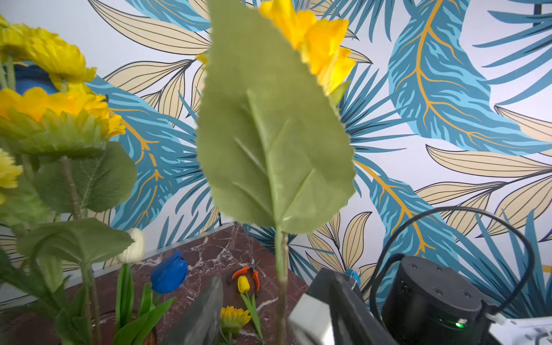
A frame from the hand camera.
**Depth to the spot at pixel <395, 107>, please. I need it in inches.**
23.0

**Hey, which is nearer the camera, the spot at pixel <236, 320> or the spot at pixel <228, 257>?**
spot at pixel <236, 320>

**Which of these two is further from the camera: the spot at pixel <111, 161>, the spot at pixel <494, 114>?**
spot at pixel <494, 114>

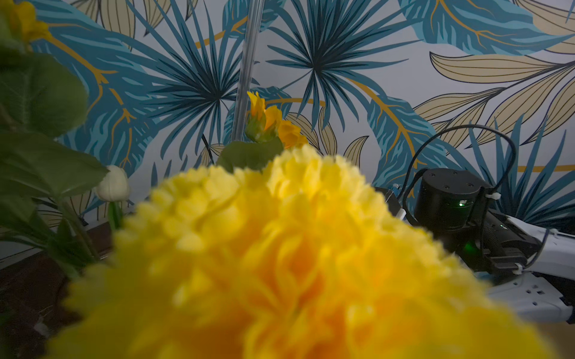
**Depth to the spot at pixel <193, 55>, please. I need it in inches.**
22.9

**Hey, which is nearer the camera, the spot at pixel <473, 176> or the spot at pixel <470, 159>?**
spot at pixel <473, 176>

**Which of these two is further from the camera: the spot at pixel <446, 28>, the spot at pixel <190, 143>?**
spot at pixel <190, 143>

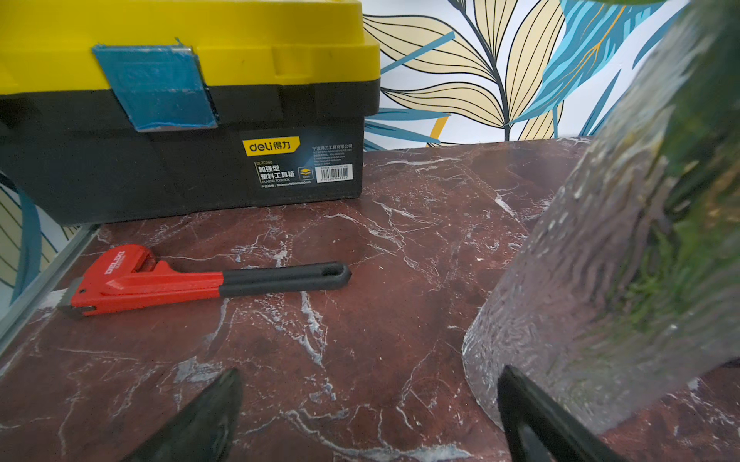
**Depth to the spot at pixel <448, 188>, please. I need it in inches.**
13.8

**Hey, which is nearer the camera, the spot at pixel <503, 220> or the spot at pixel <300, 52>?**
spot at pixel <300, 52>

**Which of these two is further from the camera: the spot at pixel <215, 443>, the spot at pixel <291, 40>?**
spot at pixel <291, 40>

